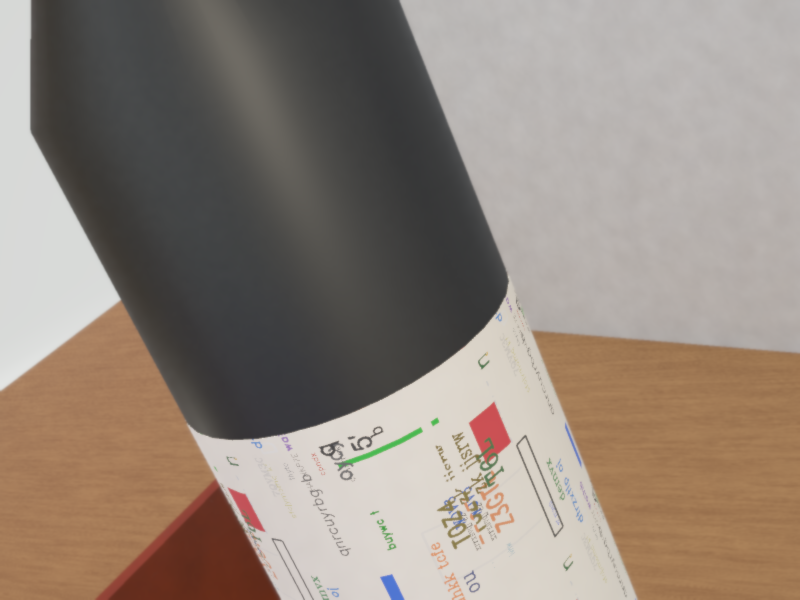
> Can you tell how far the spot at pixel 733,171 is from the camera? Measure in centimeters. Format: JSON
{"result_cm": 295.3}
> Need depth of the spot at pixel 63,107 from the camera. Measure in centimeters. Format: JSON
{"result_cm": 23.4}
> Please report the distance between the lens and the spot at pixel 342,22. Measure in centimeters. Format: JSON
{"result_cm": 23.3}
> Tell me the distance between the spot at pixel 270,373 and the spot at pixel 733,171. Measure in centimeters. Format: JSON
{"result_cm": 286.6}
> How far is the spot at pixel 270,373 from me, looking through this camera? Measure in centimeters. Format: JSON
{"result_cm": 24.6}
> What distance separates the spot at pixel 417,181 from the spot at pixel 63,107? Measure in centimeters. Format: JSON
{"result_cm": 7.4}
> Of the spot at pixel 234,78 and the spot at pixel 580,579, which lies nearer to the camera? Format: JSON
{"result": "spot at pixel 234,78"}
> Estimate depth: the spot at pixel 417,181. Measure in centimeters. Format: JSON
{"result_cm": 24.7}
